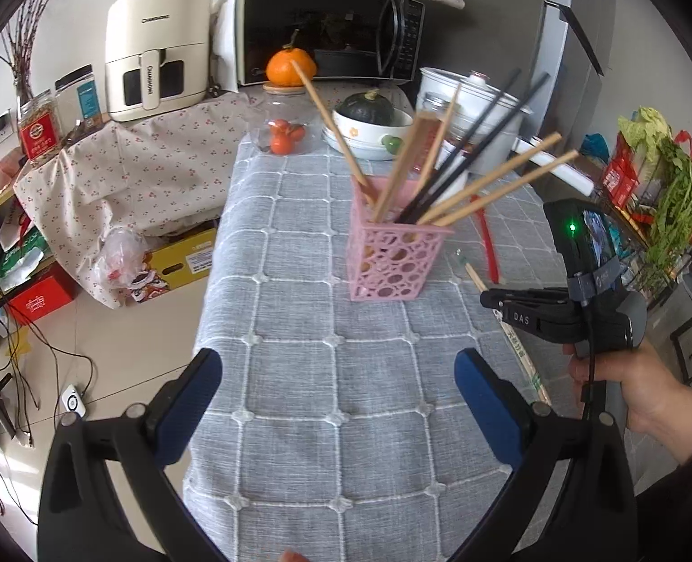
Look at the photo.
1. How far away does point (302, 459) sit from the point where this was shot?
6.6 inches
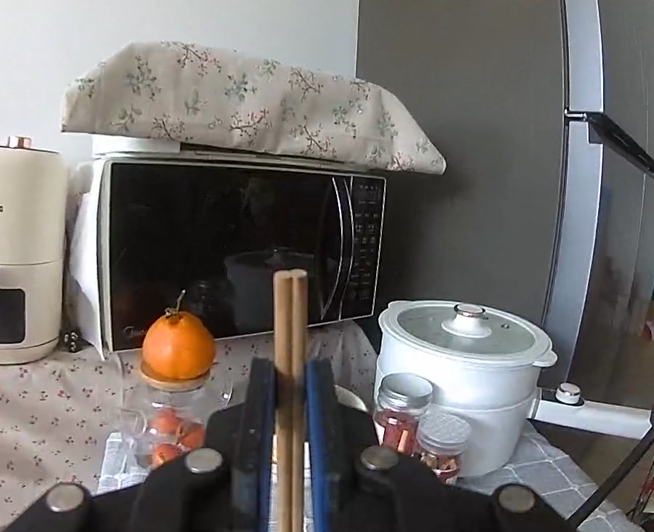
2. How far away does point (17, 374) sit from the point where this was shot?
18.5 inches
